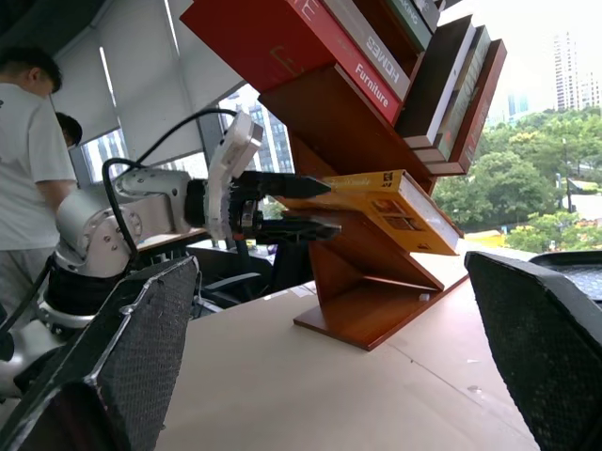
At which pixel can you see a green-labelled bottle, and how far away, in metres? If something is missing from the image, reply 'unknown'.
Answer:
unknown
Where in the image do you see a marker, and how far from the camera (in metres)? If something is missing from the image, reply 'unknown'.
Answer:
unknown
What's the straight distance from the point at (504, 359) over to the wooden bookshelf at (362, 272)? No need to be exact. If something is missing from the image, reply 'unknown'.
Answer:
0.60 meters
